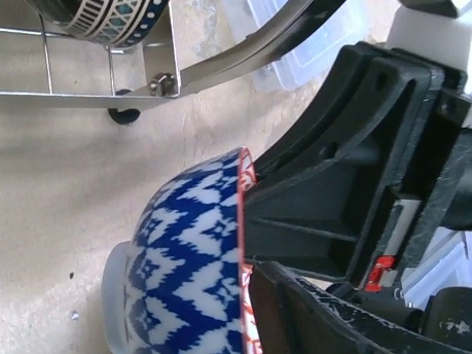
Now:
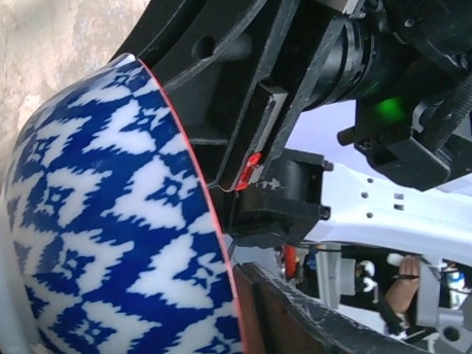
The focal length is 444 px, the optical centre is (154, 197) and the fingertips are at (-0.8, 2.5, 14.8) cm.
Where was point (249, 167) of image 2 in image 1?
[379, 268]
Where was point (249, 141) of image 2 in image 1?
[376, 241]
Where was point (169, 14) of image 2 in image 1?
[311, 125]
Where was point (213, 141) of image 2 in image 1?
[340, 236]
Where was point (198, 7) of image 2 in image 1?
[332, 120]
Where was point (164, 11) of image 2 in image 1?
[308, 123]
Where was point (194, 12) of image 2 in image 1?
[329, 123]
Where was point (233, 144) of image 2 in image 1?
[364, 243]
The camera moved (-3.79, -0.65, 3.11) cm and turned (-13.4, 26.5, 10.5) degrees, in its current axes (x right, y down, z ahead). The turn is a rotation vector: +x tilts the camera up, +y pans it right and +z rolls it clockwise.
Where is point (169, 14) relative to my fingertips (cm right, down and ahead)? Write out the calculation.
In image 1: (311, 125)
Lens distortion: small
With the camera's turn undone = (311, 125) rotated by (13.4, -26.5, -10.5) degrees = (77, 7)
Parallax in x = 77 − 169 = -92 px
Pixels from centre = 77 − 154 = -77 px
Depth = (focal length × move right − pixels from centre × move ahead) ÷ parallax = (444 × (-3.79) − (-77) × 3.11) ÷ (-92) = (-1682.76 − (-239.47)) ÷ (-92) = -1443.29 ÷ (-92) = 15.7 cm
Right of the camera = (x − centre x) × depth ÷ focal length = (169 − 154) × 15.7 ÷ 444 = 0.5 cm
Down from the camera = (y − centre y) × depth ÷ focal length = (14 − 197) × 15.7 ÷ 444 = -6.5 cm
From the fingertips = (right, down, depth) − fingertips = (0.5, -6.5, 15.7) − (-0.8, 2.5, 14.8) = (1.3, -9.0, 0.9) cm
Between the fingers? no
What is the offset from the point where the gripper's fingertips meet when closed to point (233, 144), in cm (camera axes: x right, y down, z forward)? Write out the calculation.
In image 1: (364, 243)
Lens distortion: small
With the camera's turn undone = (364, 243) rotated by (13.4, -26.5, -10.5) degrees = (141, 120)
Parallax in x = 141 − 233 = -92 px
Pixels from centre = 141 − 154 = -13 px
Depth = (focal length × move right − pixels from centre × move ahead) ÷ parallax = (444 × (-3.79) − (-13) × 3.11) ÷ (-92) = (-1682.76 − (-40.43)) ÷ (-92) = -1642.33 ÷ (-92) = 17.9 cm
Right of the camera = (x − centre x) × depth ÷ focal length = (233 − 154) × 17.9 ÷ 444 = 3.2 cm
Down from the camera = (y − centre y) × depth ÷ focal length = (144 − 197) × 17.9 ÷ 444 = -2.1 cm
From the fingertips = (right, down, depth) − fingertips = (3.2, -2.1, 17.9) − (-0.8, 2.5, 14.8) = (4.0, -4.6, 3.1) cm
Between the fingers? no
